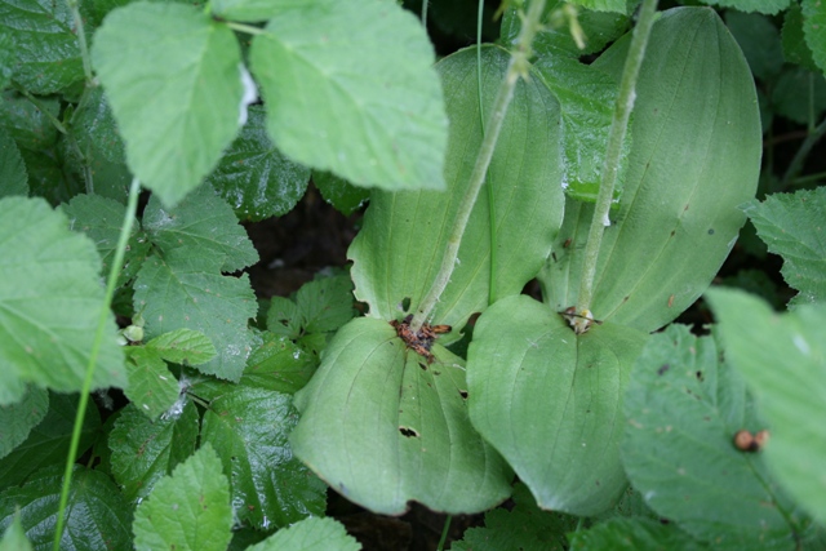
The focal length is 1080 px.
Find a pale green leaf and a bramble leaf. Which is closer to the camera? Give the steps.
Pale green leaf: pixel (670, 178), depth: about 44.6 cm
Bramble leaf: pixel (262, 457), depth: about 40.5 cm
Compare the depths: 40.5 < 44.6
Closer to the camera: bramble leaf
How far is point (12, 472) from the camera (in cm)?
40.9
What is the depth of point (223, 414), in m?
0.41
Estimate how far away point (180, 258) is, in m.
0.40
